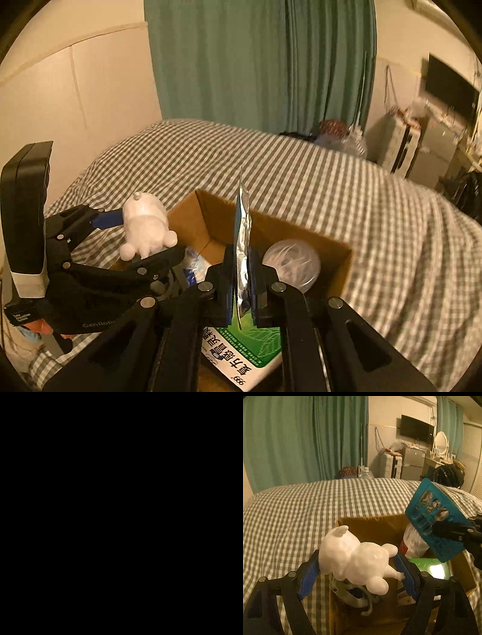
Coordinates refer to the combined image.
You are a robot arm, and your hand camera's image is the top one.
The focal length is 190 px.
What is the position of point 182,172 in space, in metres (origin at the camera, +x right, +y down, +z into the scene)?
(-0.134, -0.071, 0.418)

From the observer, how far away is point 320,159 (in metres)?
0.382

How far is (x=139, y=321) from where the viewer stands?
5.1cm

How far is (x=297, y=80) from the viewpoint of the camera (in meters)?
1.468

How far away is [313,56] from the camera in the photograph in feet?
3.934

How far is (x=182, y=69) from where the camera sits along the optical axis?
0.714 m

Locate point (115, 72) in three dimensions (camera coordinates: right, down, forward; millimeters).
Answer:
(-428, -450, 411)

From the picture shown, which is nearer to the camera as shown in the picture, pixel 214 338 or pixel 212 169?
pixel 214 338

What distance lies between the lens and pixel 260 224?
0.202 meters

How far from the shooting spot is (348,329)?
0.050m

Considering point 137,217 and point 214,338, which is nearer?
point 214,338

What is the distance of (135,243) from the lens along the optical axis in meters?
0.130

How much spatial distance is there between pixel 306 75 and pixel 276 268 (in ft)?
6.087

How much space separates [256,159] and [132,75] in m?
0.563

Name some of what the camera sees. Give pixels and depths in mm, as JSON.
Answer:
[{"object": "flat blue foil packet", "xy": [242, 241], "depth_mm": 102}]

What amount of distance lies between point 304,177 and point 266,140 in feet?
0.559

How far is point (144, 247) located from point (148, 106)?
67.8 centimetres

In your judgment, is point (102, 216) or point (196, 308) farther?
point (102, 216)
